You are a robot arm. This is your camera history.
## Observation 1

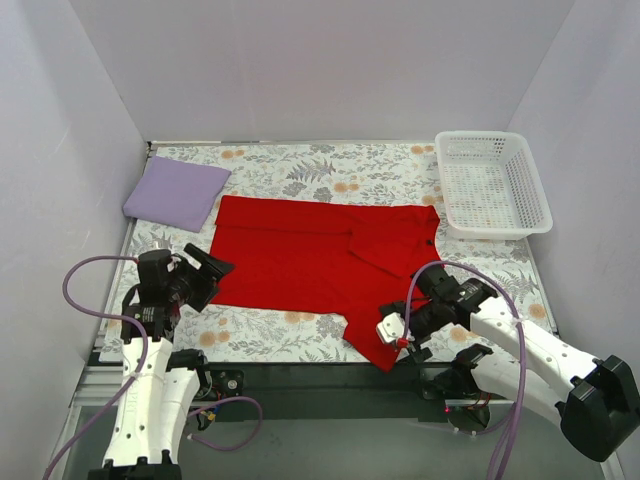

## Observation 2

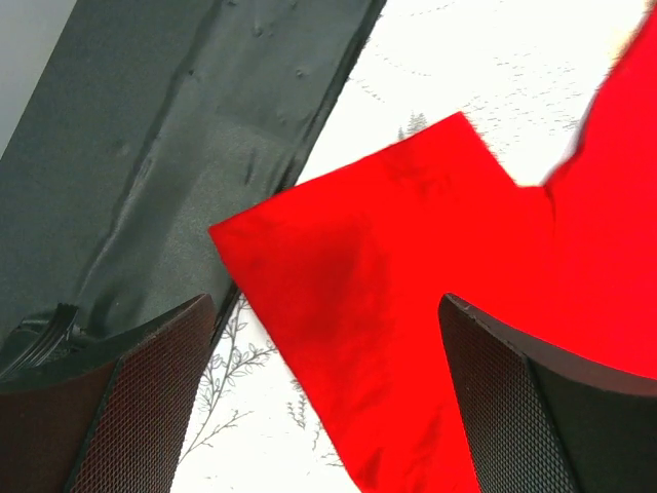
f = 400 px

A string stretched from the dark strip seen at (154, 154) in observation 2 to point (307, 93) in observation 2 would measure 3 inches.
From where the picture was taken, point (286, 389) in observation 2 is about 8 inches away.
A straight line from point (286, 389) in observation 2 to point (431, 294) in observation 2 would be 3 inches long.
